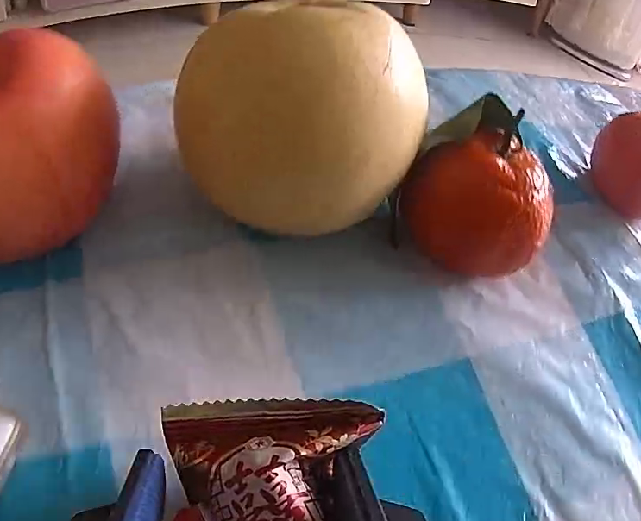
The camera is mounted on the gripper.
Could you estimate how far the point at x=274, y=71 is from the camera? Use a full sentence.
The range from the camera to the point at x=274, y=71 is 14cm.

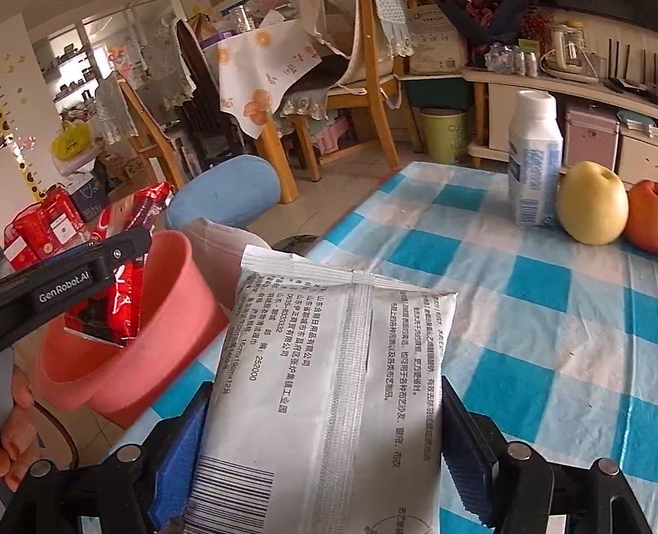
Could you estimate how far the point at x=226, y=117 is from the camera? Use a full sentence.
The range from the camera to the point at x=226, y=117 is 132cm.

